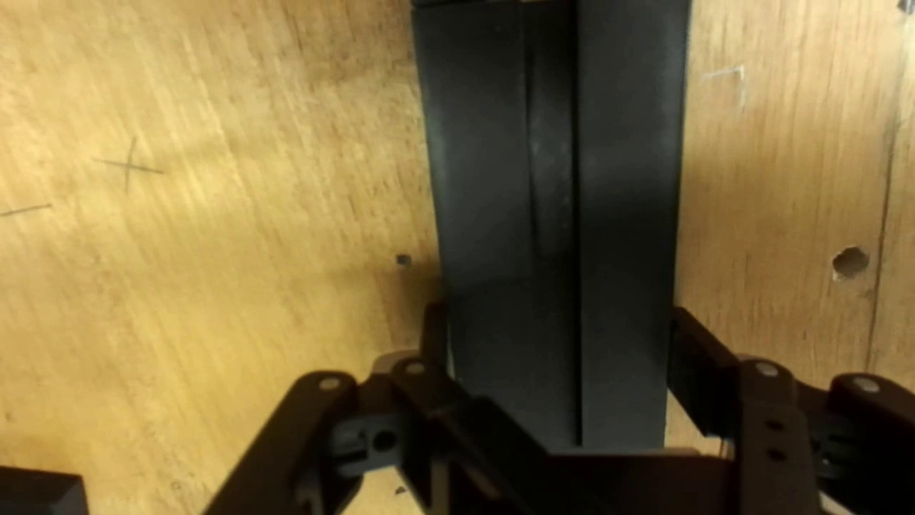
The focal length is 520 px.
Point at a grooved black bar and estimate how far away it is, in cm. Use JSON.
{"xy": [630, 29], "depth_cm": 12.5}
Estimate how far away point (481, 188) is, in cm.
14.0
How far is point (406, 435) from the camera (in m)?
0.117
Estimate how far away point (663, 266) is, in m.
0.147
